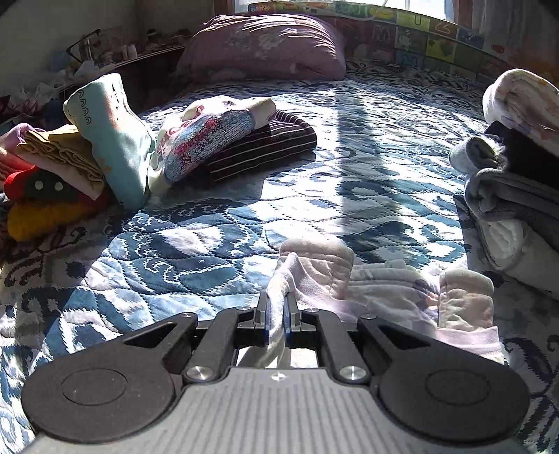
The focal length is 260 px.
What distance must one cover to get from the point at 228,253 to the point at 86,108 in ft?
0.789

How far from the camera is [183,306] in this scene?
21.0 cm

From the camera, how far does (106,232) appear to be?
0.286 metres

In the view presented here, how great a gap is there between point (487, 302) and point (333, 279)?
14.8 centimetres

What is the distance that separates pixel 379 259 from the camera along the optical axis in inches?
9.47

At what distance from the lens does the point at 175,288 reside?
0.224m

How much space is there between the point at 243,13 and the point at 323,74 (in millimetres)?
837

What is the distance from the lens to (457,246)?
9.67 inches

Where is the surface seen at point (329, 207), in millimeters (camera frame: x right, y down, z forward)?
(62, -33, 297)

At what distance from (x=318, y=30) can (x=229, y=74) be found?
439 millimetres

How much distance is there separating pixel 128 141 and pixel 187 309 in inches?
9.11

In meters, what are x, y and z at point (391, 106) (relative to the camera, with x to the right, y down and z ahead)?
(0.338, -0.379, 0.642)

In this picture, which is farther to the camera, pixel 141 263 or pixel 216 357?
pixel 141 263

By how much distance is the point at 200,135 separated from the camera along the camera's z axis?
1.035 feet

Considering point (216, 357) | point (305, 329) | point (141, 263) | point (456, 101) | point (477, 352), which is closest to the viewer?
point (216, 357)

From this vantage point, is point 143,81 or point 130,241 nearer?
point 130,241

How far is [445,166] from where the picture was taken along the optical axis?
378mm

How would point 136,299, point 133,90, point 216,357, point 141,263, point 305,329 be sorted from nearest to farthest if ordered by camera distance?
point 216,357
point 305,329
point 136,299
point 141,263
point 133,90

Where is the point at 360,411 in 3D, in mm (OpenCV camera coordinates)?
(18, 37, 43)

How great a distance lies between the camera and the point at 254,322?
97 mm

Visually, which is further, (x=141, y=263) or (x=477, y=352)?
(x=141, y=263)

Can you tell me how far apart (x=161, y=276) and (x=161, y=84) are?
1.381 meters

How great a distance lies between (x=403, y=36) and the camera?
3.220 ft
